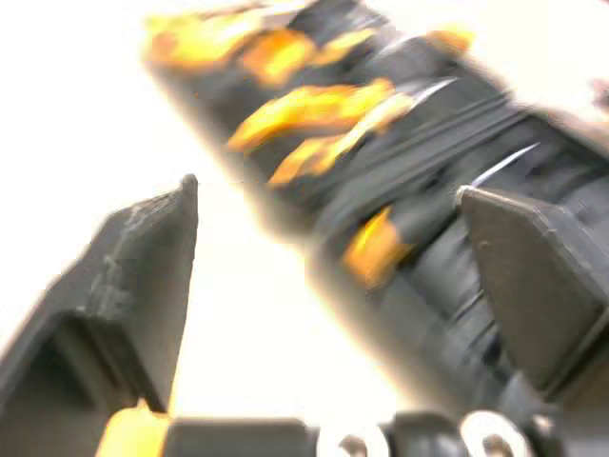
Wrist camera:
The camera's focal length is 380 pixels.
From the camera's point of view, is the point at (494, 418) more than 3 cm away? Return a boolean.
true

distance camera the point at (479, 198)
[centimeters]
9.1 cm

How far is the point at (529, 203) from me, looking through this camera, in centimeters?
7.6 cm

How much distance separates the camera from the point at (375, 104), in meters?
0.221 m

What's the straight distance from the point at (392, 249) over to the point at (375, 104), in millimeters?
98 mm

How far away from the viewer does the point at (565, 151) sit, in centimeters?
23.8 cm

